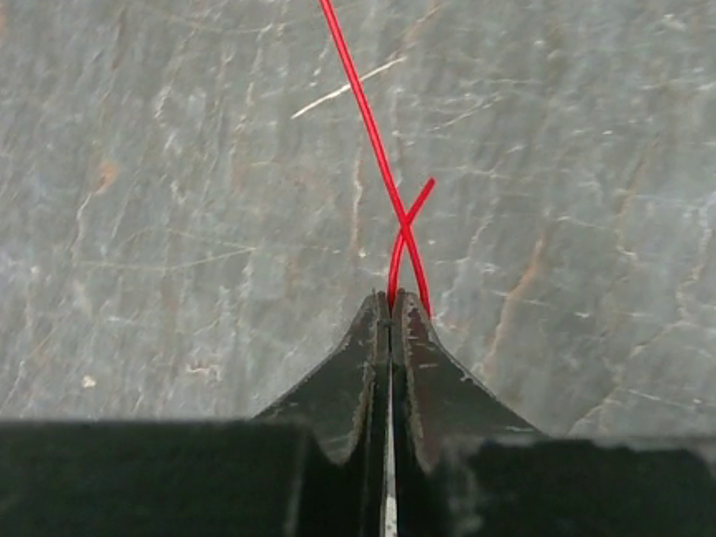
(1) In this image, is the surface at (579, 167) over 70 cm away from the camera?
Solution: Nope
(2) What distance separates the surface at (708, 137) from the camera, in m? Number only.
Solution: 0.262
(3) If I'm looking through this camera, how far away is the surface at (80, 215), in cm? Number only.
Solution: 41.4
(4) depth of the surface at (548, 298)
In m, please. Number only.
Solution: 0.288
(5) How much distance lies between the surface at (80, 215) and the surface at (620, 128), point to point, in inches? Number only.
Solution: 12.7
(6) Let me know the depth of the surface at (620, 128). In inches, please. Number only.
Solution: 11.0
